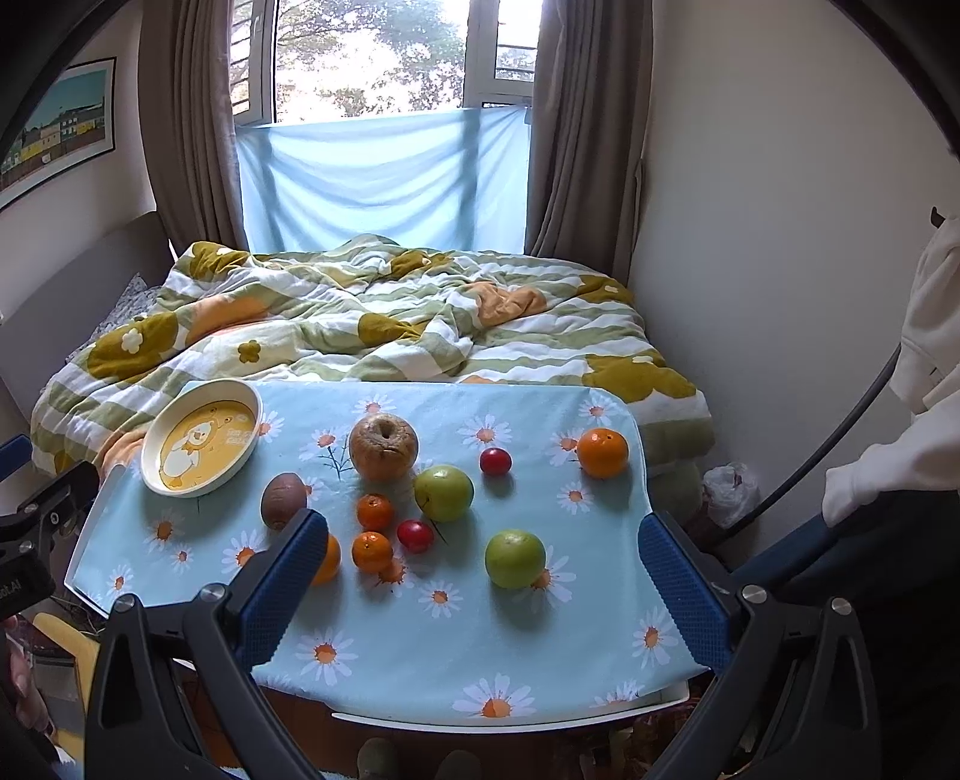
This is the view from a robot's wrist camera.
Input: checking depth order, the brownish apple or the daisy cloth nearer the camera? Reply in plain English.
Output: The closer one is the daisy cloth.
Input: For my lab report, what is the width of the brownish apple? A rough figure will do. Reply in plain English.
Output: Approximately 0.07 m.
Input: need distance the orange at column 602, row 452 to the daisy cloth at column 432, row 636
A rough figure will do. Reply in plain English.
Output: My estimate is 0.24 m.
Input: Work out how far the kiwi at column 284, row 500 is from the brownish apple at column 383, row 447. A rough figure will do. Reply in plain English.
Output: Roughly 0.11 m in a straight line.
